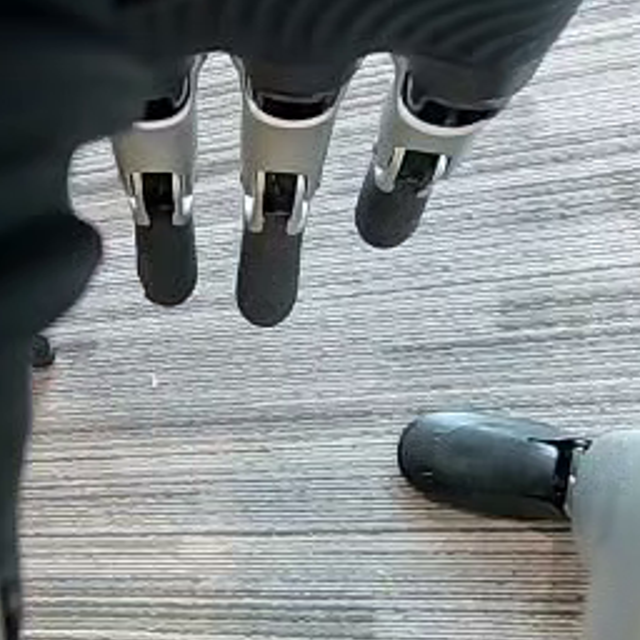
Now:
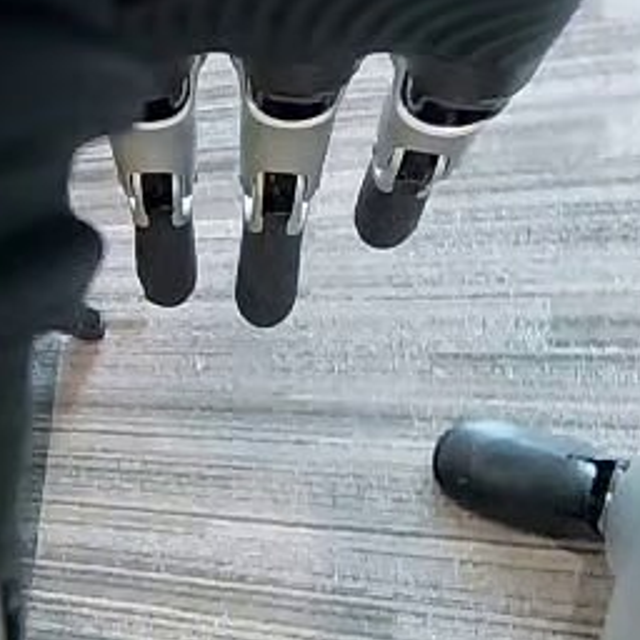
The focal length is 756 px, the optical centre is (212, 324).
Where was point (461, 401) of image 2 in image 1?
[419, 393]
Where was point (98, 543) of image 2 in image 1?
[70, 573]
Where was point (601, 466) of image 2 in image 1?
[561, 446]
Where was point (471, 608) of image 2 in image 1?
[449, 598]
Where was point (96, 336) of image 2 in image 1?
[46, 362]
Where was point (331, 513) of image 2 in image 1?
[302, 518]
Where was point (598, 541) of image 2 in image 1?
[565, 520]
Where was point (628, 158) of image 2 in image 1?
[561, 138]
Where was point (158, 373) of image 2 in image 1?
[115, 393]
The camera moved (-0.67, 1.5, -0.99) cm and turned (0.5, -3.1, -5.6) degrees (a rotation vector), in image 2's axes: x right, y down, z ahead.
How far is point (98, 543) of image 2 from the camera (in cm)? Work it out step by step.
In image 1: (70, 573)
Lens distortion: small
With the camera's turn undone = (70, 573) rotated by (-0.5, 3.1, 5.6) degrees = (88, 565)
Disparity in y = 565 - 543 = 22 px
Pixels from centre = 565 - 324 = 241 px
Depth = (focal length * move down - pixels from centre * move ahead) / disparity = (756 * 1.5 - 241 * (-0.99)) / 22 = (1134 - (-238.59)) / 22 = 1372.59 / 22 = 62.4 cm
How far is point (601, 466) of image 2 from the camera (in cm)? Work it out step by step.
In image 1: (561, 446)
Lens distortion: small
With the camera's turn undone = (561, 446) rotated by (-0.5, 3.1, 5.6) degrees = (598, 493)
Disparity in y = 493 - 466 = 27 px
Pixels from centre = 493 - 324 = 169 px
Depth = (focal length * move down - pixels from centre * move ahead) / disparity = (756 * 1.5 - 169 * (-0.99)) / 27 = (1134 - (-167.31)) / 27 = 1301.31 / 27 = 48.2 cm
